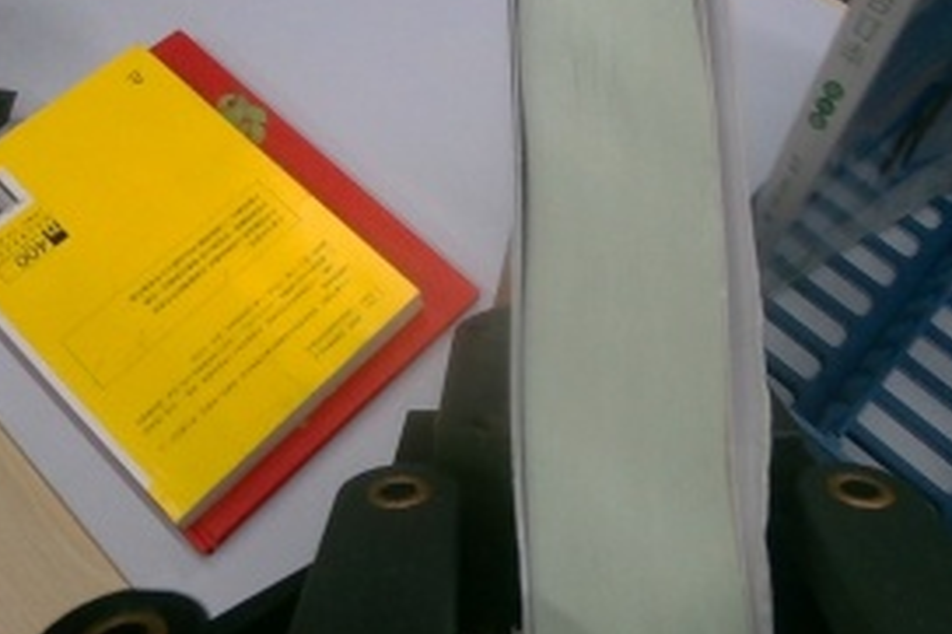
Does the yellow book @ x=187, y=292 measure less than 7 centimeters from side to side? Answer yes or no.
no
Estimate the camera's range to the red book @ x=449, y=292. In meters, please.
The camera is 0.380 meters from the red book @ x=449, y=292.
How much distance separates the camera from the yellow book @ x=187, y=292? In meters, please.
Depth: 0.356 meters.
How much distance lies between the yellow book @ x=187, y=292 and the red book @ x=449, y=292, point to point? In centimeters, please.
12.3 centimeters
